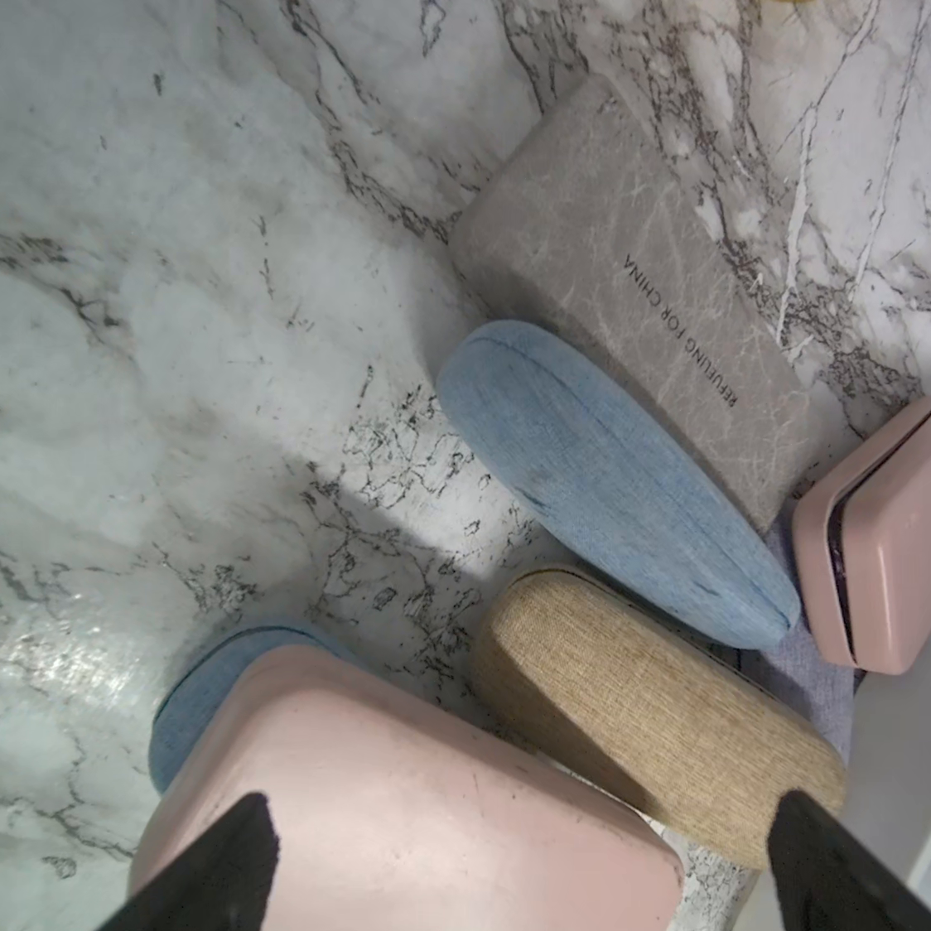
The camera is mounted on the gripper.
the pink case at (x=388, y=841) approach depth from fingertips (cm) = 2.7
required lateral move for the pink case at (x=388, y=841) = left
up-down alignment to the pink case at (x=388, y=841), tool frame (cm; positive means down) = 4.7
